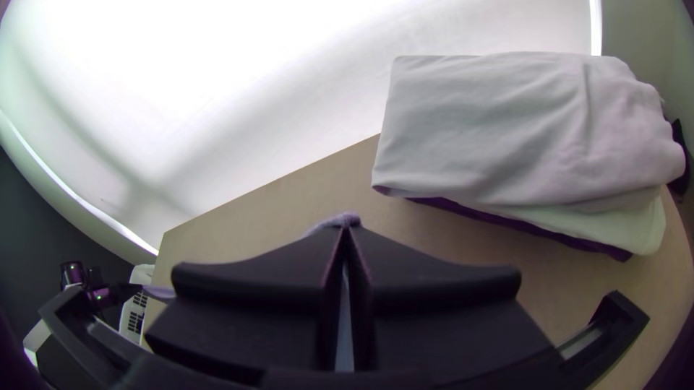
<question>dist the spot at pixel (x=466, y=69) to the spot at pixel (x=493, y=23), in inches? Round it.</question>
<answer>10in</answer>
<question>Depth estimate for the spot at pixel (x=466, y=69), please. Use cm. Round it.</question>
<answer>22cm</answer>
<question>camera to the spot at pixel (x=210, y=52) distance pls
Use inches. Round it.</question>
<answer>14in</answer>
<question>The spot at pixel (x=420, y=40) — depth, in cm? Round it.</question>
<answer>37cm</answer>
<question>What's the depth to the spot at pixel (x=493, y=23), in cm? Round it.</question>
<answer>34cm</answer>
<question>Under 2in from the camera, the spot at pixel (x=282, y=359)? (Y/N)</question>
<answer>Y</answer>
